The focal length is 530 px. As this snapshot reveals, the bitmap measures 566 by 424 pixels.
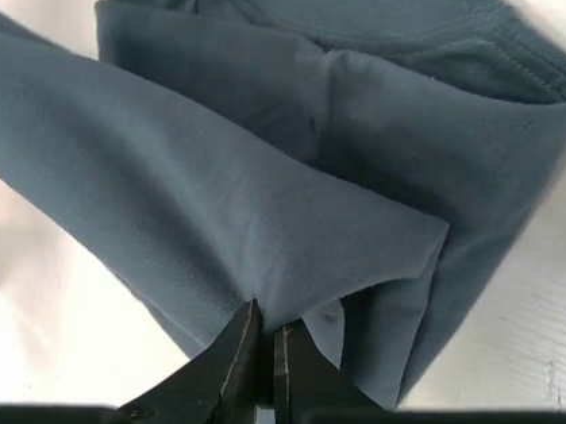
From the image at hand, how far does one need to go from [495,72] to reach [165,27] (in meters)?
0.172

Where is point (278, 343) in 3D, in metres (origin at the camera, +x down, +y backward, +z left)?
(0.027, -0.107, 0.001)

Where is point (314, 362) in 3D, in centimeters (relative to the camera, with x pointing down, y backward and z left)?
(2.7, -9.4, -0.6)

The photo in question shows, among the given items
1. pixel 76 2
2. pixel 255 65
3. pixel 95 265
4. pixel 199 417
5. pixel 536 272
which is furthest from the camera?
pixel 95 265

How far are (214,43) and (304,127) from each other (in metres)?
0.067

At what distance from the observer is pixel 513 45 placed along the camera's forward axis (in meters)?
0.171

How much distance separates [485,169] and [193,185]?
0.098 m

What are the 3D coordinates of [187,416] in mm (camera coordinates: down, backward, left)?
(27, -68, 13)

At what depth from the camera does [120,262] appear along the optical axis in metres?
0.191

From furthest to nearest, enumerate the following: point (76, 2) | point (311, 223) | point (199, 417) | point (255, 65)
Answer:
1. point (76, 2)
2. point (255, 65)
3. point (311, 223)
4. point (199, 417)

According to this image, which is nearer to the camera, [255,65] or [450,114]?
[450,114]

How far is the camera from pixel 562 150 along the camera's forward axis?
0.165 meters

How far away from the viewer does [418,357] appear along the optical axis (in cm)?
21.1

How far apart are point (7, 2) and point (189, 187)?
42.7 cm

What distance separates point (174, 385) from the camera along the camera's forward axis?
0.083 metres

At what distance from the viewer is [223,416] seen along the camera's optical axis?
0.223 feet

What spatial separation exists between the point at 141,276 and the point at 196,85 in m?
0.119

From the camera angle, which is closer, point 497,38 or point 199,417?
point 199,417

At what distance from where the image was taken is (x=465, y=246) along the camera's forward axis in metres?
0.190

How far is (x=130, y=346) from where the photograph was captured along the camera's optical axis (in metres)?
0.411

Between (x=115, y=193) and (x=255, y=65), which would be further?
(x=255, y=65)

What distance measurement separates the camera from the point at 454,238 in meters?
0.192

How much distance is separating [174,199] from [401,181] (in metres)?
0.086
